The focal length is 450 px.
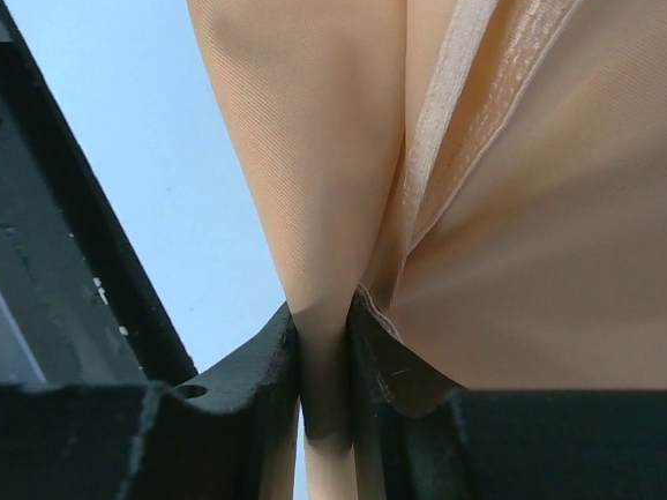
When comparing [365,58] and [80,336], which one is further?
[80,336]

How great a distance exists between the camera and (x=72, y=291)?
0.826 feet

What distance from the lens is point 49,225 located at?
24.6 centimetres

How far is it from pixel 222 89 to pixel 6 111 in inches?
7.52

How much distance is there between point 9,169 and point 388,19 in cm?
23.8

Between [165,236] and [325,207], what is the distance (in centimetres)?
11.1

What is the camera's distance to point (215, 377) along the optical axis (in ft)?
0.27

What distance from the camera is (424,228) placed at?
0.13 m

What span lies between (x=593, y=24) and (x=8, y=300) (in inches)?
13.72

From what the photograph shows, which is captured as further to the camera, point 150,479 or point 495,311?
point 495,311

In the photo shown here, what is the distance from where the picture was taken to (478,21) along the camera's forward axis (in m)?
0.10

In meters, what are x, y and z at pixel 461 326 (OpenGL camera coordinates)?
(0.039, -0.023, -0.138)

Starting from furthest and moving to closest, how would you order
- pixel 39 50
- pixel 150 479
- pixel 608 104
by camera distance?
pixel 39 50
pixel 608 104
pixel 150 479

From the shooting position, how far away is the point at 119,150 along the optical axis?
198 mm

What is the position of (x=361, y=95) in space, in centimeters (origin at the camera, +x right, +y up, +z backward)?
(0.7, 4.1, -12.0)

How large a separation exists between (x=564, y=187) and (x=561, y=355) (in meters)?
0.05

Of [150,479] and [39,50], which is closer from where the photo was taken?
[150,479]

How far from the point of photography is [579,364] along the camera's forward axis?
4.93 inches

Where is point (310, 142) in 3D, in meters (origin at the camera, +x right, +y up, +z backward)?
(-0.006, 0.027, -0.114)

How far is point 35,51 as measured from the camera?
211mm

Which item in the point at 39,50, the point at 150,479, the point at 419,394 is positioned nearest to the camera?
the point at 150,479

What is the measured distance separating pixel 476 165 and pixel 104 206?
193 millimetres

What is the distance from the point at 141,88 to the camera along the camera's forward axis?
0.18 metres
